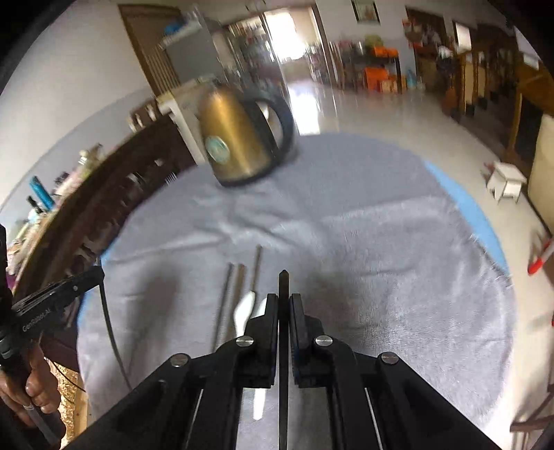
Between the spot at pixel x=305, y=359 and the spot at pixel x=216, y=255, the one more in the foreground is the spot at pixel x=305, y=359.
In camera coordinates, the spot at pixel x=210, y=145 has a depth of 37.9 centimetres.
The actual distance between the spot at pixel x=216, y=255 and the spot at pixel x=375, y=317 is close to 25.0 centimetres.
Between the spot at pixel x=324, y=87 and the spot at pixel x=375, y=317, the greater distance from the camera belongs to the spot at pixel x=324, y=87.
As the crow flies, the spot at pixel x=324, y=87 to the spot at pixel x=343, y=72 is 56.2 centimetres.
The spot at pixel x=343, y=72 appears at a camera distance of 291.4 centimetres.
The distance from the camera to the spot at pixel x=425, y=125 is 168.2 centimetres.
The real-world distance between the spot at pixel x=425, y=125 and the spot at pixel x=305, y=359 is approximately 265.0 centimetres.
